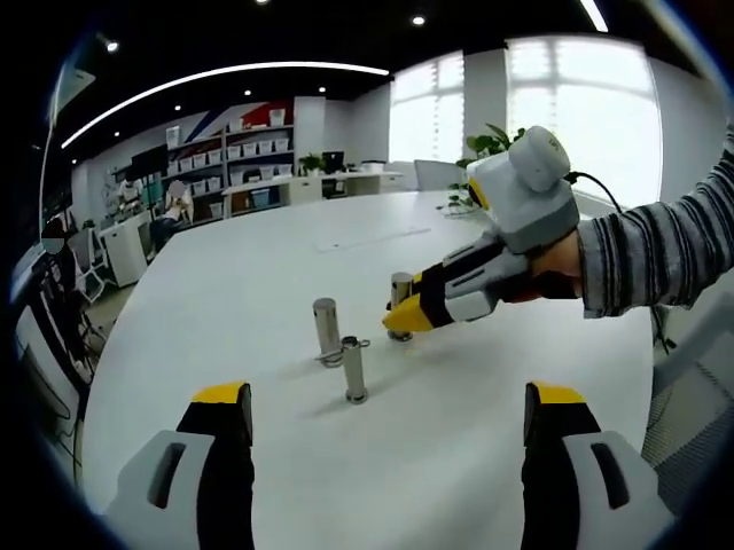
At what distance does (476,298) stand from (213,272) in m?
0.46

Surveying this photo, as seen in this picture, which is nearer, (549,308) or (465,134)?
(549,308)

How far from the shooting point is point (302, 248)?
49.2 cm

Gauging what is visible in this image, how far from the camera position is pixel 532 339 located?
0.789 ft

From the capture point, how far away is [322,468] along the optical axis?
12.7 centimetres

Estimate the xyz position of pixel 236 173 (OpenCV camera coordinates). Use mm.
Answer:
(-2883, -2136, 3855)

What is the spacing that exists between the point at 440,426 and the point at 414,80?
178.52 inches

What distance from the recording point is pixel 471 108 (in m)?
2.29

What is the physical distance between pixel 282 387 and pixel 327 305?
0.285 feet

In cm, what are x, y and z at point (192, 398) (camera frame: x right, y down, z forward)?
(-17.9, 11.1, 15.7)

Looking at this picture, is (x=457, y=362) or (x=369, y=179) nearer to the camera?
(x=457, y=362)

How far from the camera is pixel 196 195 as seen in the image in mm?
3541

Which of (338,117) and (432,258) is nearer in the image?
(432,258)

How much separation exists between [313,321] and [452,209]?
29.88 inches

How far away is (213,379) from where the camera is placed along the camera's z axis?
0.18m

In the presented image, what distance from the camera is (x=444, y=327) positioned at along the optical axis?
0.27 m

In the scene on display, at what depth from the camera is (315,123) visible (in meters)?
4.36

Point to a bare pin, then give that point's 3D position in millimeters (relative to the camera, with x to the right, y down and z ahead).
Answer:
(326, 327), at (-46, 38, 196)
